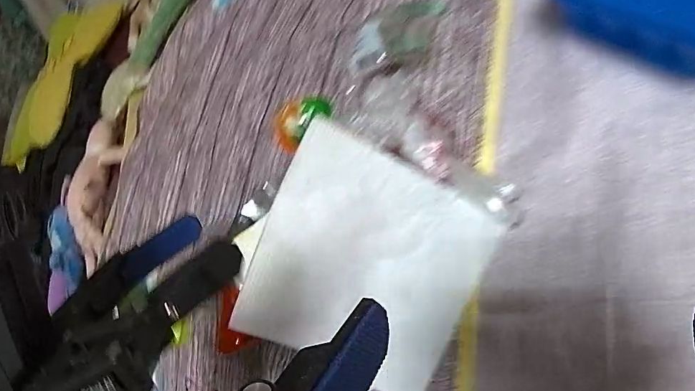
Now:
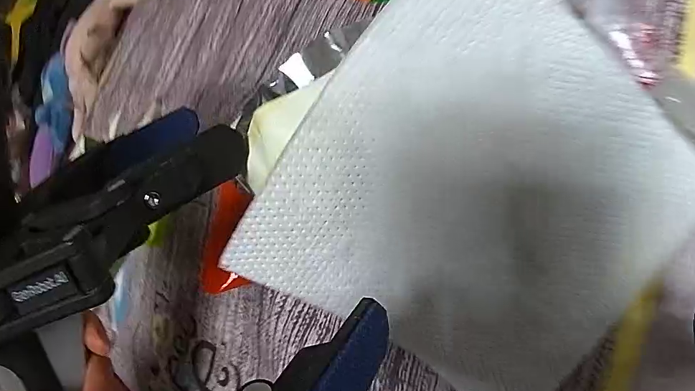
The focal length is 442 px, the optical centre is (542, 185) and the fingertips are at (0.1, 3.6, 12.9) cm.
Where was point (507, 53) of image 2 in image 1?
[354, 184]
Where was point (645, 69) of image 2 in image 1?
[437, 173]
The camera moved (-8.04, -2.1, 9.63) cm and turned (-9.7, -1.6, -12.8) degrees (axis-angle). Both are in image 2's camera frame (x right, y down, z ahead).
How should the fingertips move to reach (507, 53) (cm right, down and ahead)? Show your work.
Same point in image 1: (354, 184)
Lens distortion: too large to triangulate
Estimated depth ≈ 12.6 cm
Right of the camera = (x - centre x) · depth / focal length = (507 - 542) · 12.6 / 442 = -1.0 cm
Down from the camera = (y - centre y) · depth / focal length = (53 - 185) · 12.6 / 442 = -3.8 cm
From the fingertips = (right, down, depth) - fingertips = (-1.0, -3.8, 12.6) - (0.1, 3.6, 12.9) = (-1.1, -7.4, -0.3) cm
Is that point where the fingertips would close? no
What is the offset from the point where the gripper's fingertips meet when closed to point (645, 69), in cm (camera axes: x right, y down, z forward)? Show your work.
Same point in image 1: (437, 173)
Lens distortion: small
Without the rotation = (437, 173) rotated by (9.7, 1.6, 12.8) degrees = (461, 76)
Shift in x = 461 - 645 = -184 px
Pixels from centre = 461 - 542 = -81 px
Depth = (focal length · move right - pixels from centre · move ahead) / shift = (442 · (-8.04) - (-81) · 9.63) / (-184) = (-3553.68 - (-780.03)) / (-184) = -2773.65 / (-184) = 15.1 cm
Right of the camera ≈ 3.6 cm
Down from the camera ≈ -4.1 cm
From the fingertips = (right, down, depth) - fingertips = (3.6, -4.1, 15.1) - (0.1, 3.6, 12.9) = (3.5, -7.7, 2.2) cm
Is that point where the fingertips would close? no
